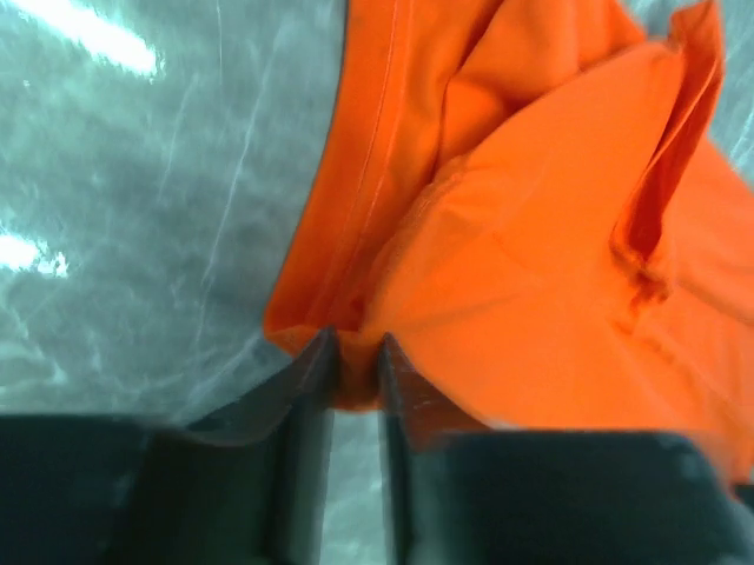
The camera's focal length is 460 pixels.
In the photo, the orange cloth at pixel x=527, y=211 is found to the right of the gripper.
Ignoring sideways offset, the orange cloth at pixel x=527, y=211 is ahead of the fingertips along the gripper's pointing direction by 86 mm.
